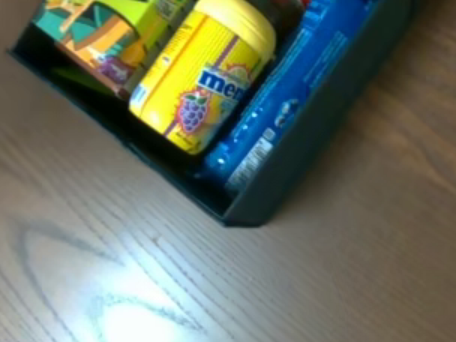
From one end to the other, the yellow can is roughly 91 millimeters.
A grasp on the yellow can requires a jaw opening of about 54 millimeters.
